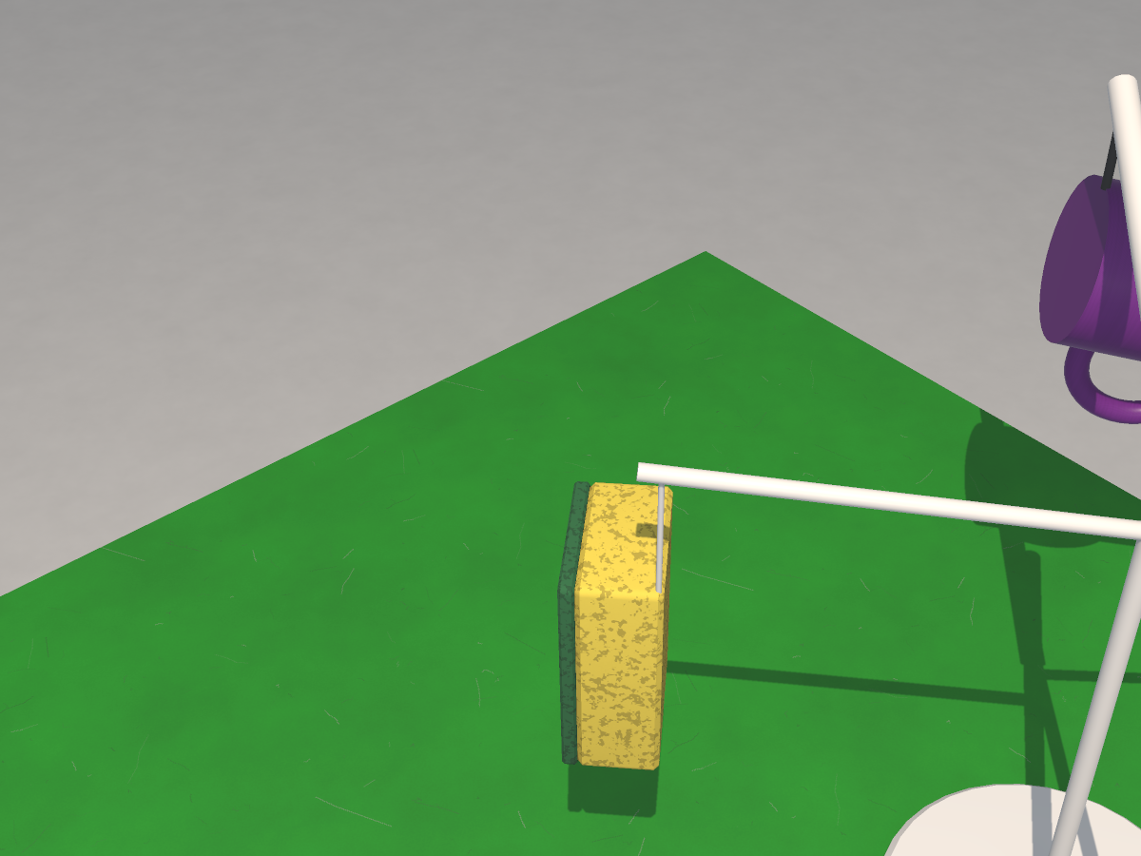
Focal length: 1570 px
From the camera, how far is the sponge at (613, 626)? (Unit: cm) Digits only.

56.1

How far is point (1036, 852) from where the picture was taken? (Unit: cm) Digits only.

66.8

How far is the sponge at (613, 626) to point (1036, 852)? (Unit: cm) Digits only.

23.8

